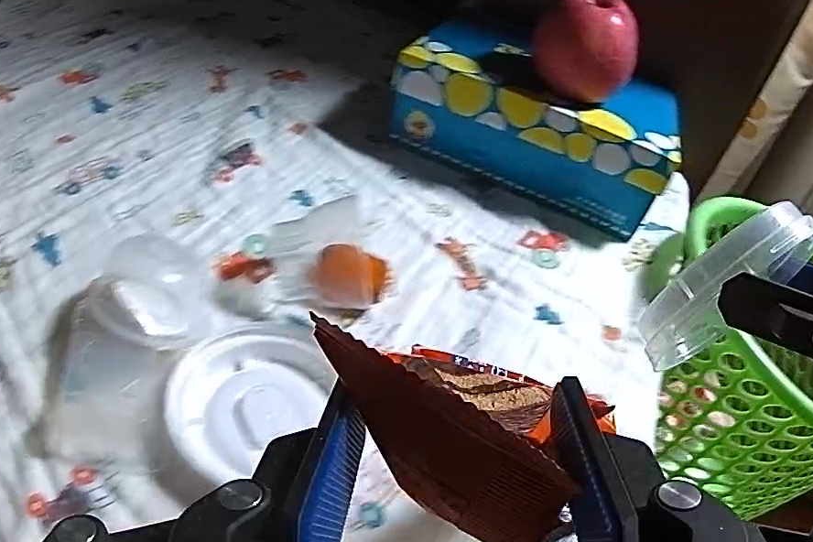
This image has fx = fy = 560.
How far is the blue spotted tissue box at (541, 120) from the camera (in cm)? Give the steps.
Real size ≈ 22.0 cm
Edge pixels: (398, 57), (669, 176)
Size in the image = sqrt((669 - 398)^2 + (176 - 57)^2) = 296 px
Distance from the camera = focal length * real size / size in the image = 560 * 22.0 / 296 = 41.6 cm
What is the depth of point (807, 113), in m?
0.80
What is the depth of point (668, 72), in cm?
49.5
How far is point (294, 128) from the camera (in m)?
0.44
